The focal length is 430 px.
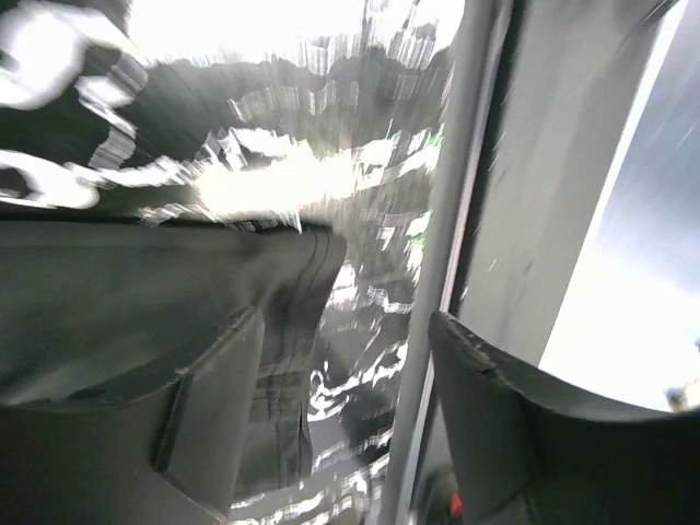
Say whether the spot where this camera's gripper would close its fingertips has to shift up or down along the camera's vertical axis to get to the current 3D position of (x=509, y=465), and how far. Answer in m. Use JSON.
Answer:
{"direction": "down", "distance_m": 0.017}

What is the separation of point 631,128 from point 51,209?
364 mm

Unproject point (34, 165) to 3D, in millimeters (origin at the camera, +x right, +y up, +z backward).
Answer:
(-119, 38, -158)

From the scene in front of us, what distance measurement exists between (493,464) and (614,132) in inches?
11.95

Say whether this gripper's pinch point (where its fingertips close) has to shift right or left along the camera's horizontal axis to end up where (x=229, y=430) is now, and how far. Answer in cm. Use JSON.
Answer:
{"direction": "left", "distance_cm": 3.1}

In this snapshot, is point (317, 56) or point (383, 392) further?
point (383, 392)

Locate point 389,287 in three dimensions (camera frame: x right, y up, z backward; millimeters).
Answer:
(25, -13, -275)

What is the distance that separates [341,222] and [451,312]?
0.127 m

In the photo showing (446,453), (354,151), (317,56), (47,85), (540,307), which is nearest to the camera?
(47,85)

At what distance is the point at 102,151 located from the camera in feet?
0.545

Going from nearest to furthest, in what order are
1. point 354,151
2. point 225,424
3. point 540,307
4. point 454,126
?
point 225,424 < point 354,151 < point 454,126 < point 540,307

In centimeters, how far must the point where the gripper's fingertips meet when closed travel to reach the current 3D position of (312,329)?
9.2

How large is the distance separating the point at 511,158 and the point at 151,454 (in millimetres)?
259

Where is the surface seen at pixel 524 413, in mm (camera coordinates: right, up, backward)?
(29, -25, -71)

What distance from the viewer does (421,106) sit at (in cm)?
22.3

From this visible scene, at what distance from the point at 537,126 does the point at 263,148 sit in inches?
6.92

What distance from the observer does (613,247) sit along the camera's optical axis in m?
0.378

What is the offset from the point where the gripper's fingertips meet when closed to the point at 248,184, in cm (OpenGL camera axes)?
(-4.6, 5.8, -5.1)

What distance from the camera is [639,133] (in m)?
0.319

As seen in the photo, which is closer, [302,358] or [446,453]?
[302,358]

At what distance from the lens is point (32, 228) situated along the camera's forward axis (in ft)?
0.549

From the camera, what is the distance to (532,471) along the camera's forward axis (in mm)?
68

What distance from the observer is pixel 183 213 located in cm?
19.2

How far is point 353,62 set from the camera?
0.196m

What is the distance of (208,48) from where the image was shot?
0.546ft

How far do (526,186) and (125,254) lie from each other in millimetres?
244
